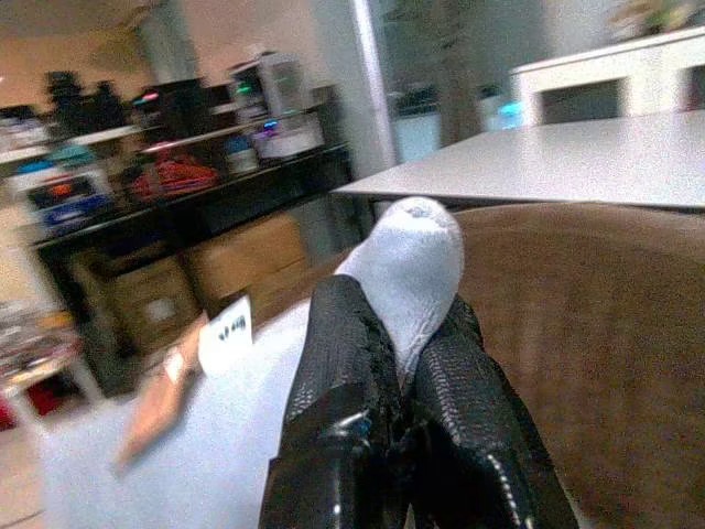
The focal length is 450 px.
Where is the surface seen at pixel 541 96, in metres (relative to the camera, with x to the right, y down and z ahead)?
(0.545, -0.473, 1.268)

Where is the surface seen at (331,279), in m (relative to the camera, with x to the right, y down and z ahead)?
(-0.004, 0.003, 0.084)

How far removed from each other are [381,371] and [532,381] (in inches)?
21.95

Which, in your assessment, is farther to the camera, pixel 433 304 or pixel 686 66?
pixel 686 66

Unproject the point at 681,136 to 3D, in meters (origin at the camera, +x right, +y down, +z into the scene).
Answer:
(0.625, -0.238, 0.837)

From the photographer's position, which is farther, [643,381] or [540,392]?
[540,392]

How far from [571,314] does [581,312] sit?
0.012 metres

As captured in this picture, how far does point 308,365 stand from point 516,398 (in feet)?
0.101

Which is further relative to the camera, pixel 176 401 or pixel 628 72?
pixel 628 72

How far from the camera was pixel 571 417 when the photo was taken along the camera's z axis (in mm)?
521

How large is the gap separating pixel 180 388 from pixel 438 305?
0.091 meters

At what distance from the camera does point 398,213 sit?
7.9cm

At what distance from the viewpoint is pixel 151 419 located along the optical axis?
0.136 metres

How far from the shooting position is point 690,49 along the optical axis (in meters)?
0.967

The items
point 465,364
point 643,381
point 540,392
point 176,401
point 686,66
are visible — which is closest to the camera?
point 465,364

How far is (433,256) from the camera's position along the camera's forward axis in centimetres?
7.3

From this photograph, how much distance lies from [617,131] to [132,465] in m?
1.119

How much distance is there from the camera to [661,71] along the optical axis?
1021 mm

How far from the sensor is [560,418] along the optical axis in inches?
20.93

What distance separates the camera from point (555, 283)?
21.67 inches

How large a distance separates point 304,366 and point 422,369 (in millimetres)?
18

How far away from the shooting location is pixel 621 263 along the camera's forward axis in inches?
19.78

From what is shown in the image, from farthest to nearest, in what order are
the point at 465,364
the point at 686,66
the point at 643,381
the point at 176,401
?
the point at 686,66 > the point at 643,381 > the point at 176,401 > the point at 465,364
